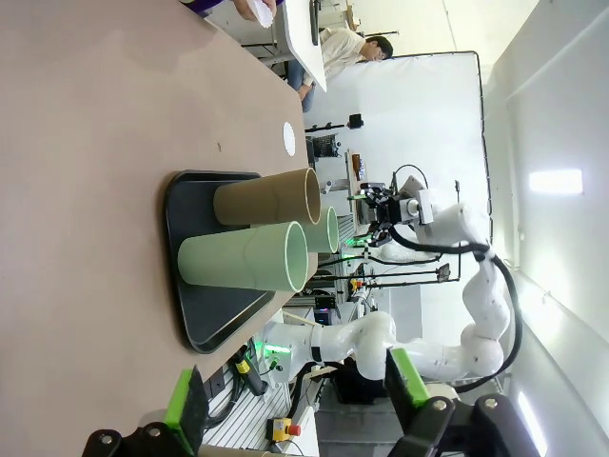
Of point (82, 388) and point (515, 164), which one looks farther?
point (515, 164)

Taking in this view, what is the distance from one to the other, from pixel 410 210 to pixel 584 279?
8.209 ft

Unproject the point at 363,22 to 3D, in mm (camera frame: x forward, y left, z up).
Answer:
(3271, -717, 2355)

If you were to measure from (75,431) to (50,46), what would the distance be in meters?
0.366

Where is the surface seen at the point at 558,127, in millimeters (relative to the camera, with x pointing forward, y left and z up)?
(2366, -2321, 972)

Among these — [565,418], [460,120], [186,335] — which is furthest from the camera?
[460,120]

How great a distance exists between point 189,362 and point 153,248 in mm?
172

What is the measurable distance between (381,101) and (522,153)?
5.414 feet

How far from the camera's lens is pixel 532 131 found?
111.76 inches

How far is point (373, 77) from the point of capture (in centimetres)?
323.4

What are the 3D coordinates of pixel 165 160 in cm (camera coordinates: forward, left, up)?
(42.7, 17.7, 9.9)

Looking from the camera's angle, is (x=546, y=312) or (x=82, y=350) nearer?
(x=82, y=350)

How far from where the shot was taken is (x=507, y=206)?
3499 millimetres

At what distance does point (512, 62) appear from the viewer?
9.705ft

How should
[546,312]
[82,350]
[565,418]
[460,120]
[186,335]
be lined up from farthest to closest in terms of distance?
[460,120] → [546,312] → [565,418] → [186,335] → [82,350]

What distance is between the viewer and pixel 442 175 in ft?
10.947

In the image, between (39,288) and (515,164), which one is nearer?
(39,288)

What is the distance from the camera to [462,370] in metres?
0.852

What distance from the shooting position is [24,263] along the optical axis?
0.219m

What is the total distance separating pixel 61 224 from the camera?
10.30 inches

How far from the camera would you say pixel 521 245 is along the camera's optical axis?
10.811ft

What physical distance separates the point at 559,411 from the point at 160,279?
11.611 feet

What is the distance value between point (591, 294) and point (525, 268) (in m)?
1.206
